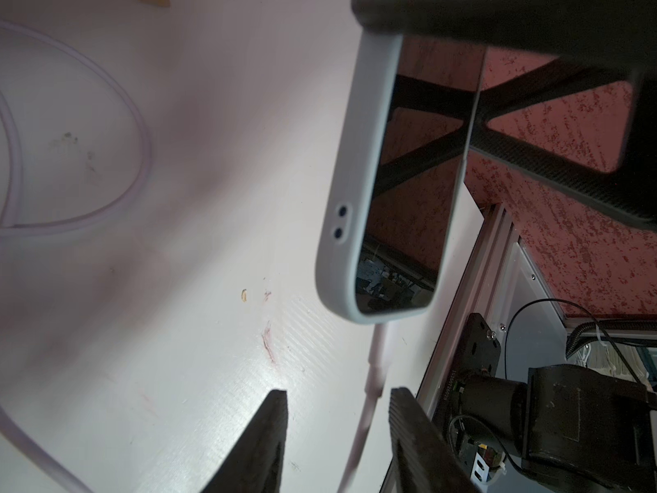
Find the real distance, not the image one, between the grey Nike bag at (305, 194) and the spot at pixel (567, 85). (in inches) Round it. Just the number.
Not in the image
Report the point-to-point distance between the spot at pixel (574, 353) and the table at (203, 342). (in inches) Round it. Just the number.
26
